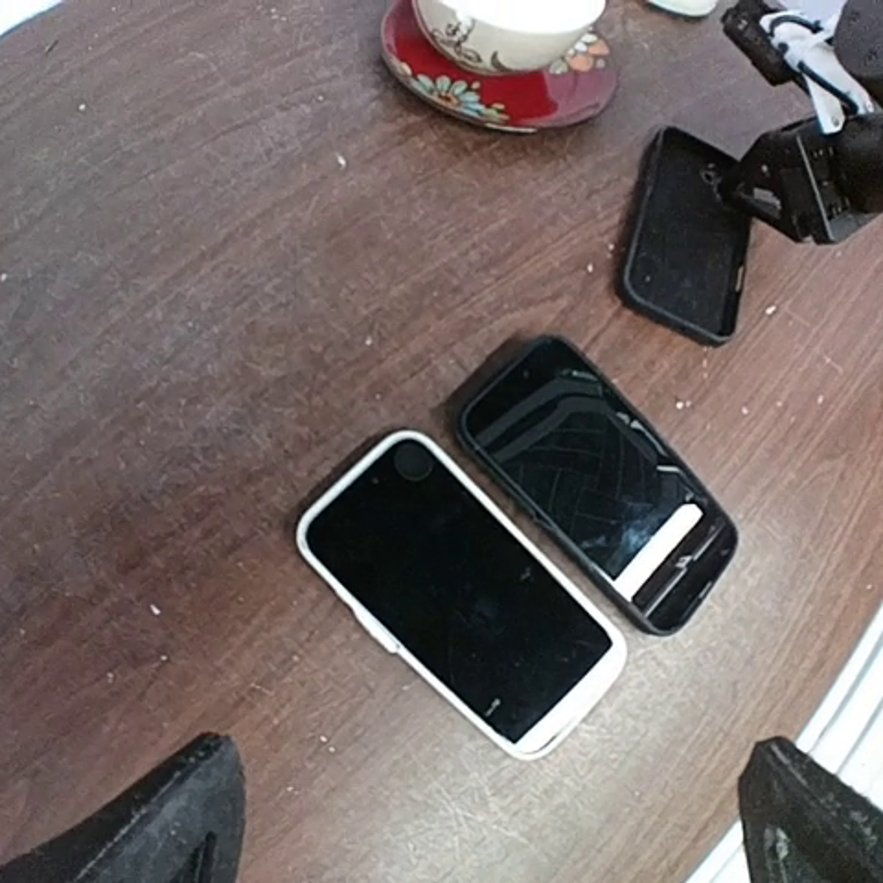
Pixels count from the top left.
Is the pointing axis of your fingers within 4.4 cm of the white-rimmed phone at pixel (x=431, y=569)? Reply YES or NO.
NO
how to center the jaws on the red saucer at pixel (x=567, y=92)? left or right, up or down, how much
Report lengths in cm.
4.7 to the right; 15.8 up
State whether the black phone case at pixel (x=681, y=280) appears left or right of the gripper.
right
Robot, how far forward along the gripper's pointing direction is the white-rimmed phone at pixel (x=431, y=569) from your fingertips, in cm?
15.9
